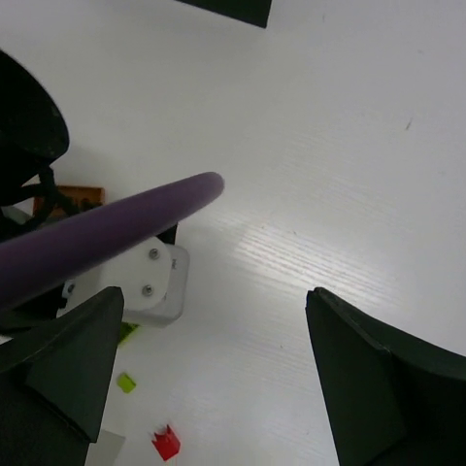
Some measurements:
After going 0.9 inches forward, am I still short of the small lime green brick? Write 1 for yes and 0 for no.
1

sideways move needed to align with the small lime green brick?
Close to 3.3 inches to the left.

